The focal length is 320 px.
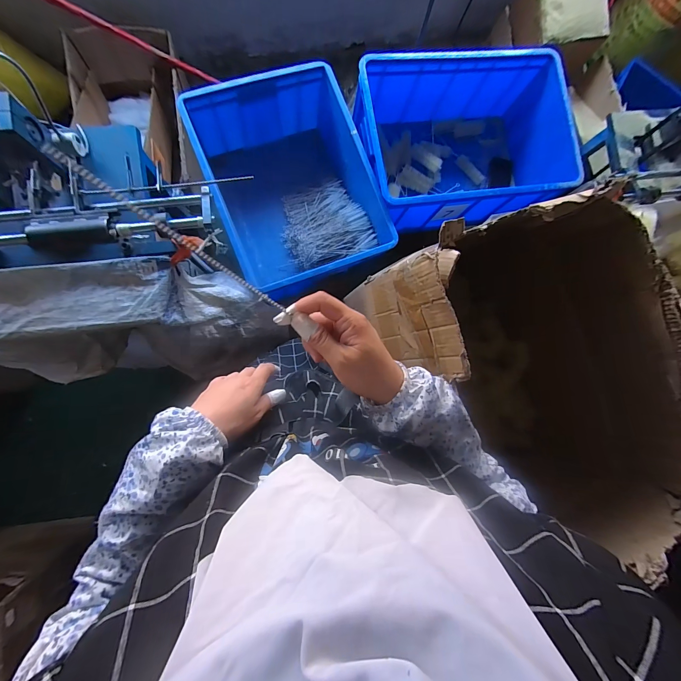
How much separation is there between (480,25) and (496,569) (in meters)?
1.888

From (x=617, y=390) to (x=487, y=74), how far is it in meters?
0.956

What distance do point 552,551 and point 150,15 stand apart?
174.3cm

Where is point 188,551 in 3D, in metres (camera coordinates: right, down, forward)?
(-0.092, 0.128, 0.191)

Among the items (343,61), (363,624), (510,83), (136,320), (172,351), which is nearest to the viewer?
(363,624)

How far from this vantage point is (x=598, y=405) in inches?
26.62

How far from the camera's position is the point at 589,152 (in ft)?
2.944

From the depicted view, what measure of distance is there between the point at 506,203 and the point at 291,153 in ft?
2.280

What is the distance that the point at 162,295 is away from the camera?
2.148 feet

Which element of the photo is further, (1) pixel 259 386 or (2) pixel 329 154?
(2) pixel 329 154

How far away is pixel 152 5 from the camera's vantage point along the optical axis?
42.47 inches

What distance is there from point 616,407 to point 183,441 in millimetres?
792

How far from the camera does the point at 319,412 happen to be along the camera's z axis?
0.377m

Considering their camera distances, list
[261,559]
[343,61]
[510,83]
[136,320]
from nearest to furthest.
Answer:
[261,559] → [136,320] → [510,83] → [343,61]

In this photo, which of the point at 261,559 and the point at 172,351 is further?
the point at 172,351

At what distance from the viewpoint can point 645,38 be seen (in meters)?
1.213

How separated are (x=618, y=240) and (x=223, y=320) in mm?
781

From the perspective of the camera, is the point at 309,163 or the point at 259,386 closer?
the point at 259,386

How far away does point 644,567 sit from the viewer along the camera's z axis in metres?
0.505

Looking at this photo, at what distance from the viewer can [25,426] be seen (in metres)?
1.201

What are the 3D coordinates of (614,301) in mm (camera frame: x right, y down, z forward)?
(500, -72, 574)

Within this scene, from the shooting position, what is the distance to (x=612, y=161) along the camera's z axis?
32.62 inches

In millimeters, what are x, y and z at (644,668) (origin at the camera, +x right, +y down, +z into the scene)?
(134, 145, 139)
